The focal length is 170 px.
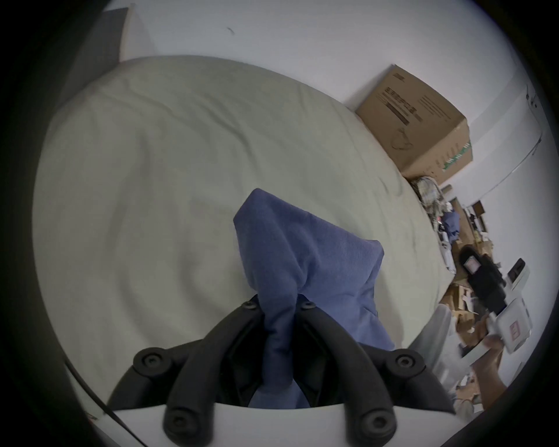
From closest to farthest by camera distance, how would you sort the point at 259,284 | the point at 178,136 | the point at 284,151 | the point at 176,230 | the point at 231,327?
1. the point at 231,327
2. the point at 259,284
3. the point at 176,230
4. the point at 178,136
5. the point at 284,151

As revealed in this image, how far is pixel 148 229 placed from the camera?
14.0cm

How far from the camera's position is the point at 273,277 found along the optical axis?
0.344 ft

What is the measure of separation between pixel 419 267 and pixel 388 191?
0.837 ft

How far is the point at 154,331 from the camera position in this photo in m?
0.103

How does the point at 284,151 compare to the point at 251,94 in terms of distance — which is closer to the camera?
the point at 284,151

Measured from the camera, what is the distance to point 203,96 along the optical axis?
27.8 cm

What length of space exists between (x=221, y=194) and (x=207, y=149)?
0.282 ft

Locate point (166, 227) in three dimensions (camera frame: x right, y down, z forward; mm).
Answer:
(-123, 3, 151)

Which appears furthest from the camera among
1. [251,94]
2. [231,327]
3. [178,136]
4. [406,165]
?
[406,165]

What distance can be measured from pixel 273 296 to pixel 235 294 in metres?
0.078

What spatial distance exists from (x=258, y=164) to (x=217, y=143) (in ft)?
0.252

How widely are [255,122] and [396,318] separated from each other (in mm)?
492

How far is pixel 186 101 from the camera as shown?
9.77 inches

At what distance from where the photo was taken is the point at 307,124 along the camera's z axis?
1.306 ft

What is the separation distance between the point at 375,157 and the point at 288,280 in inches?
25.69

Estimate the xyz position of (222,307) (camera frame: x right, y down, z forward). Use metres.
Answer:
(-0.057, 0.083, 0.144)

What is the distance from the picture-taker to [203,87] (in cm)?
29.7

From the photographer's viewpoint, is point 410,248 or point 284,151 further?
point 410,248

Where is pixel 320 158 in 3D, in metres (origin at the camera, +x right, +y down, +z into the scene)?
(0.088, -0.143, 0.335)

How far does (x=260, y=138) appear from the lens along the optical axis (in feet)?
0.920

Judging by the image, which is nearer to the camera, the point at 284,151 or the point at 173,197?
the point at 173,197

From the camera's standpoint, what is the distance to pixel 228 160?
225mm
